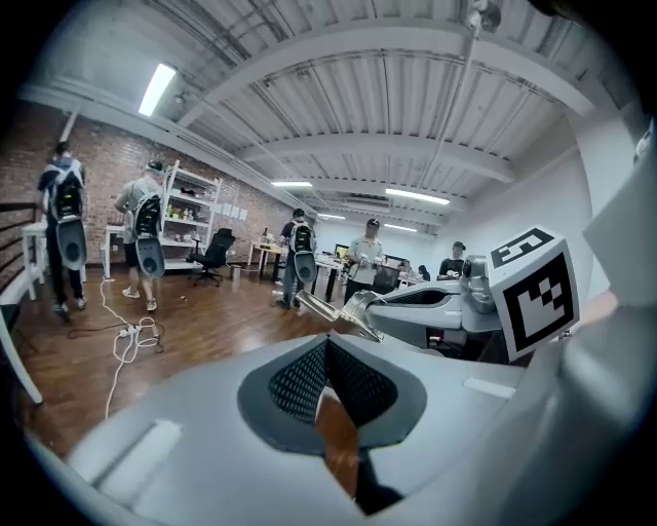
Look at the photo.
**Work out how far the spot at (198,277) is from the camera's viewpoint.
[a] 1.68 meters
[b] 2.41 meters**
[b] 2.41 meters

**Work out how far the spot at (373,175) is from the camera's viewpoint.
[a] 6.75 meters
[b] 3.46 meters
[c] 0.91 meters
[d] 1.78 meters**
[b] 3.46 meters

**Work out how far the spot at (261,238) is from the camera's viewpoint.
[a] 1.76 meters
[b] 3.84 meters**
[b] 3.84 meters

**Work out how far the spot at (423,234) is from the camera's viewpoint.
[a] 4.90 meters
[b] 2.45 meters
[c] 1.73 meters
[d] 3.46 meters**
[a] 4.90 meters

**Work out how far the spot at (214,300) is from the camera's viewpoint.
[a] 0.51 meters
[b] 0.99 meters
[c] 1.93 meters
[d] 0.26 meters**
[c] 1.93 meters

**Work out how far the spot at (229,142) is from the camera's viewpoint.
[a] 4.55 meters
[b] 13.06 meters
[c] 7.71 meters
[d] 2.69 meters**
[d] 2.69 meters

**Estimate the real-world distance between the spot at (373,175) and the spot at (423,234).
[a] 2.90 meters
[b] 1.37 meters
[c] 6.17 meters**
[a] 2.90 meters

